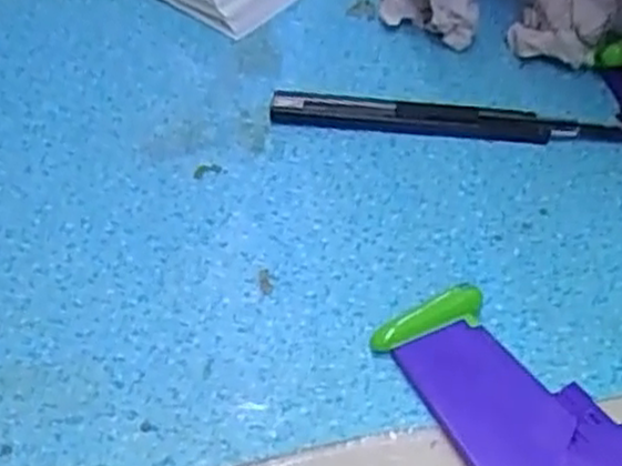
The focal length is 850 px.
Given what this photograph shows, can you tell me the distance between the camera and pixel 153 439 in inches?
10.91

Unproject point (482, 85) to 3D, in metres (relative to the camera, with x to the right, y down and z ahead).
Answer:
(0.083, -0.070, 0.404)

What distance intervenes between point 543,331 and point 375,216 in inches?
3.18

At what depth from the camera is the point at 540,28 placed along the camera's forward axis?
405 millimetres

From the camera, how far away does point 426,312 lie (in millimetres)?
302

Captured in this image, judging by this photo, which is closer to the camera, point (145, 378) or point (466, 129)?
point (145, 378)

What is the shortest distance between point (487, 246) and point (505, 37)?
13.1cm

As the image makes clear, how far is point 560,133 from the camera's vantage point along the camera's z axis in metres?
0.373

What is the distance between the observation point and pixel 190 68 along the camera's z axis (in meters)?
0.404

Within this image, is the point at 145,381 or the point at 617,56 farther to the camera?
the point at 617,56

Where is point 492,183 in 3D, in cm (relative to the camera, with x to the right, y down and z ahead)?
(7.7, -2.1, 35.5)

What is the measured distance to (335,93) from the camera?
0.381 metres

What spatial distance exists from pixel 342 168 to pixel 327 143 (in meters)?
0.017

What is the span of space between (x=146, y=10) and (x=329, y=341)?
22.0 cm

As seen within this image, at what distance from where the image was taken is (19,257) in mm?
326

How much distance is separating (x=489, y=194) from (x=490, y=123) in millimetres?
40

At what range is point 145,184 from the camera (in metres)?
0.351

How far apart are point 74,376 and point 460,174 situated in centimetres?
17.5

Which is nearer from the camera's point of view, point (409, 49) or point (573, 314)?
point (573, 314)

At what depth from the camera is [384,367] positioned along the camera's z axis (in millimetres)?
295

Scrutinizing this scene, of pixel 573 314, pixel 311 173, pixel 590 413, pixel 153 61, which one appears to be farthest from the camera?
pixel 153 61

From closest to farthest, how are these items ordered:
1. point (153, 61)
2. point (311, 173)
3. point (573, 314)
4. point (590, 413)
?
point (590, 413)
point (573, 314)
point (311, 173)
point (153, 61)

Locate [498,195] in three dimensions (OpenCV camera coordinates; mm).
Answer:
(78, -15, 350)
